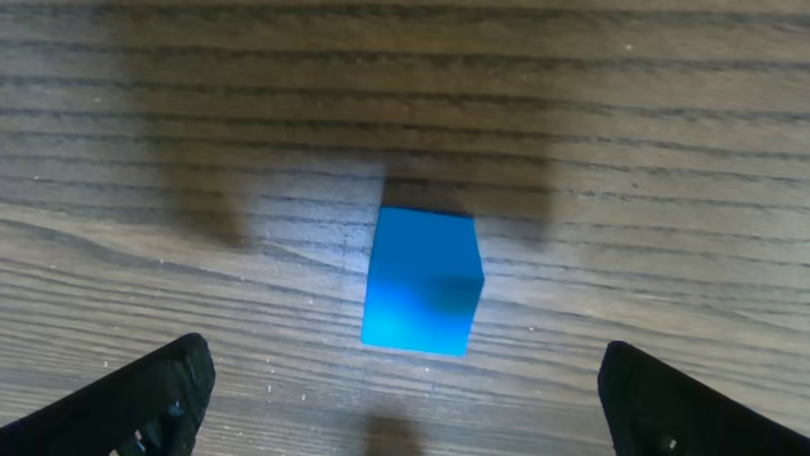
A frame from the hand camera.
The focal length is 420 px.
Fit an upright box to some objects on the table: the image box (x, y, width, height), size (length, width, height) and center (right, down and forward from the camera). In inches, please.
1. blue block: [362, 206, 121, 150]; [1.0, 1.0, 1.1]; [0.2, 0.5, 4.2] in

